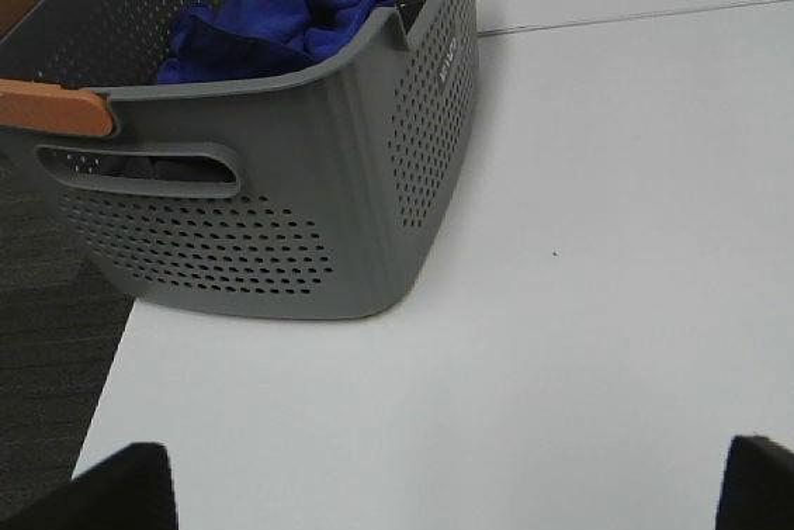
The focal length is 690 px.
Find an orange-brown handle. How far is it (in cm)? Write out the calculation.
Pixel: (49, 106)
Edge pixels: (54, 134), (60, 85)
Apparent span = √((60 − 54)² + (134 − 85)²) = 49 px
Real span ≈ 2.6 cm
Distance = focal length × real span / apparent span = 690 × 2.6 / 49 = 36.6 cm
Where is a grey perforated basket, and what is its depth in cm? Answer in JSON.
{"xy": [283, 211], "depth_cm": 38.8}
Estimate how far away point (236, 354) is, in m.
0.468
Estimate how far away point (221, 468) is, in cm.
41.5
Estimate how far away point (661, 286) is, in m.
0.463
